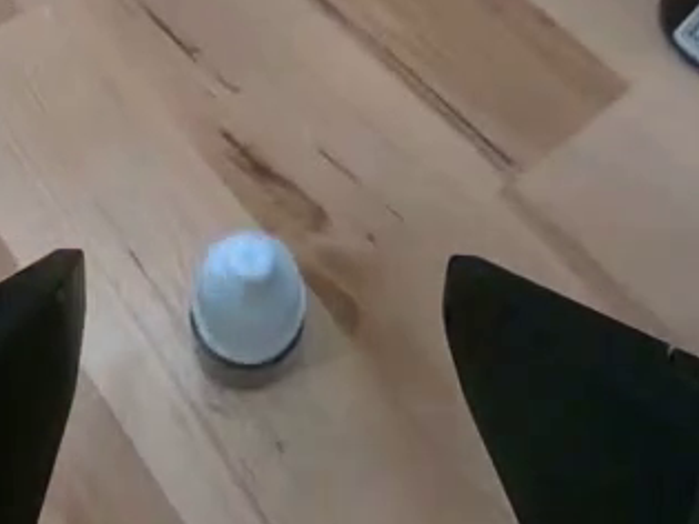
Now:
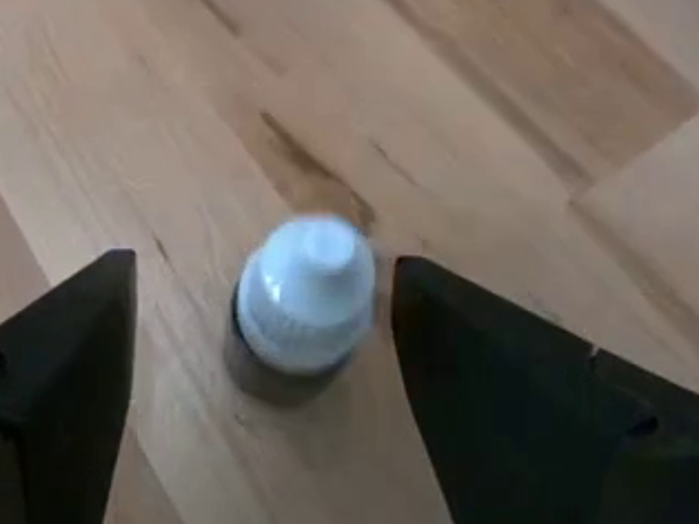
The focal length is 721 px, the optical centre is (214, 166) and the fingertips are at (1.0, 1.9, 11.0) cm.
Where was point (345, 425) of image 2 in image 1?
[304, 406]
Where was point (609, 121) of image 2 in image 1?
[536, 111]
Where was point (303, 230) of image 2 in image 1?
[233, 249]
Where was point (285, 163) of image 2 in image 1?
[242, 173]
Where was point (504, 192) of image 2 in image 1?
[442, 185]
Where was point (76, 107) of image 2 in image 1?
[53, 136]
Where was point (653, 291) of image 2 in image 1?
[576, 263]
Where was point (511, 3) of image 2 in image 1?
[444, 7]
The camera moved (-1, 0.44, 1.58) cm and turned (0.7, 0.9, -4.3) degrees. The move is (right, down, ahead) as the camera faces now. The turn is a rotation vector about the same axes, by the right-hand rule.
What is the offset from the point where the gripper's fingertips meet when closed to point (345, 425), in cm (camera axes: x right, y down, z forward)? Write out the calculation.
Match in image 1: (304, 406)
Lens distortion: small
With the camera's turn undone = (304, 406) rotated by (-0.7, -0.9, 4.3) degrees = (274, 421)
Disparity in x = 274 - 345 = -71 px
Pixels from centre = 274 - 214 = 60 px
Depth = (focal length * move right - pixels from centre * move ahead) / disparity = (721 * (-1) - 60 * 1.58) / (-71) = (-721 - 94.8) / (-71) = -815.8 / (-71) = 11.5 cm
Right of the camera = (x - centre x) * depth / focal length = (345 - 214) * 11.5 / 721 = 2.1 cm
Down from the camera = (y - centre y) * depth / focal length = (425 - 166) * 11.5 / 721 = 4.1 cm
From the fingertips = (right, down, depth) - fingertips = (2.1, 4.1, 11.5) - (1.0, 1.9, 11.0) = (1.1, 2.2, 0.5) cm
Is that point where the fingertips would close? no
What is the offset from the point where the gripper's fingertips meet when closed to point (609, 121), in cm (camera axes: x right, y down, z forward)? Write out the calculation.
Match in image 1: (536, 111)
Lens distortion: small
With the camera's turn undone = (536, 111) rotated by (-0.7, -0.9, 4.3) degrees = (525, 144)
Disparity in x = 525 - 609 = -84 px
Pixels from centre = 525 - 214 = 311 px
Depth = (focal length * move right - pixels from centre * move ahead) / disparity = (721 * (-1) - 311 * 1.58) / (-84) = (-721 - 491.38) / (-84) = -1212.38 / (-84) = 14.4 cm
Right of the camera = (x - centre x) * depth / focal length = (609 - 214) * 14.4 / 721 = 7.9 cm
Down from the camera = (y - centre y) * depth / focal length = (121 - 166) * 14.4 / 721 = -0.9 cm
From the fingertips = (right, down, depth) - fingertips = (7.9, -0.9, 14.4) - (1.0, 1.9, 11.0) = (6.9, -2.8, 3.4) cm
Is that point where the fingertips would close? no
